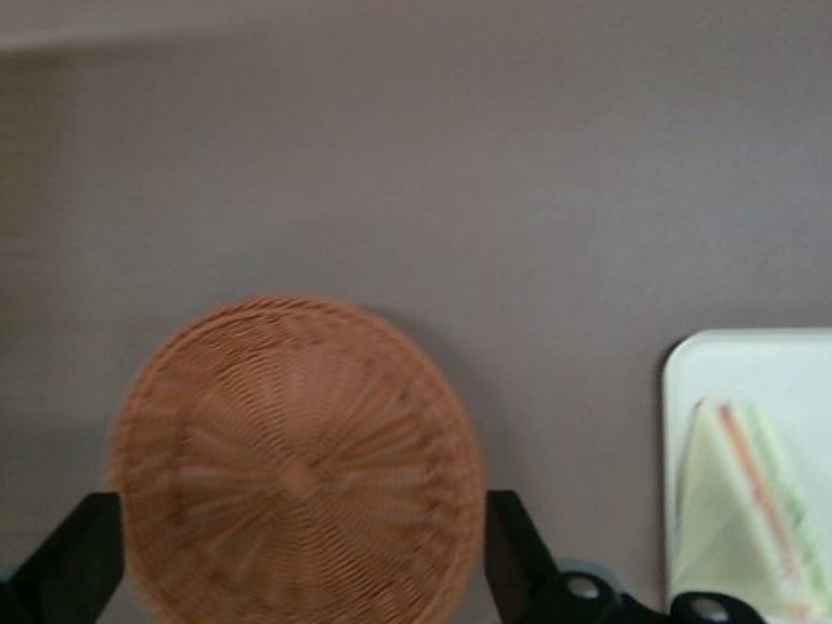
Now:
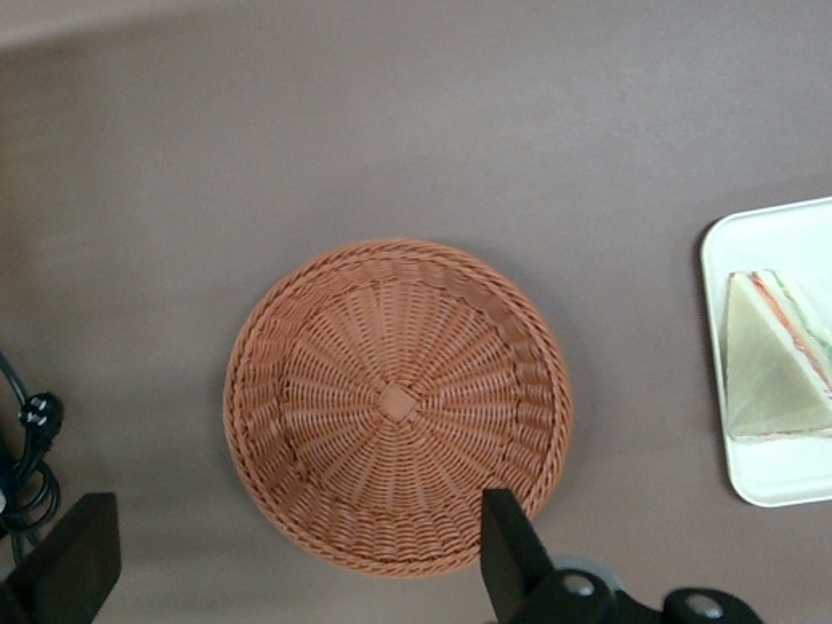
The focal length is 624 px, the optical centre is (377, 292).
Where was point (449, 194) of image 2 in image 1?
[394, 261]
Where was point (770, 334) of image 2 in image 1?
[728, 481]
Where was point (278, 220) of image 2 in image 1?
[214, 259]
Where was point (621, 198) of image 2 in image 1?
[581, 294]
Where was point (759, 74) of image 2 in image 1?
[753, 181]
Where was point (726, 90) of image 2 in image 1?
[714, 193]
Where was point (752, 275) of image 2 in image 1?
[724, 405]
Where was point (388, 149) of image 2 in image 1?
[338, 204]
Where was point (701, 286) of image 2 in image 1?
[662, 409]
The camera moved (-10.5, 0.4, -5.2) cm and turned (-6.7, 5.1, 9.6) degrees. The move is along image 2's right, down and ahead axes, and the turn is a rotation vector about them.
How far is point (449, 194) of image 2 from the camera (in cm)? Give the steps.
Match in image 1: (394, 261)
Lens distortion: small
Without the rotation = (394, 261) rotated by (6.7, -5.1, -9.6) degrees = (327, 189)
Parallax in x = 327 - 449 = -122 px
Pixels from centre = 327 - 377 = -50 px
Depth = (focal length × move right - pixels from centre × move ahead) / parallax = (624 × (-10.5) - (-50) × (-5.2)) / (-122) = (-6552 - 260) / (-122) = -6812 / (-122) = 55.8 cm
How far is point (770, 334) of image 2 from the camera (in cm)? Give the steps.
Match in image 1: (728, 481)
Lens distortion: small
Without the rotation = (728, 481) rotated by (6.7, -5.1, -9.6) degrees = (670, 345)
Parallax in x = 670 - 770 = -100 px
Pixels from centre = 670 - 377 = 293 px
Depth = (focal length × move right - pixels from centre × move ahead) / parallax = (624 × (-10.5) - 293 × (-5.2)) / (-100) = (-6552 - (-1523.6)) / (-100) = -5028.4 / (-100) = 50.3 cm
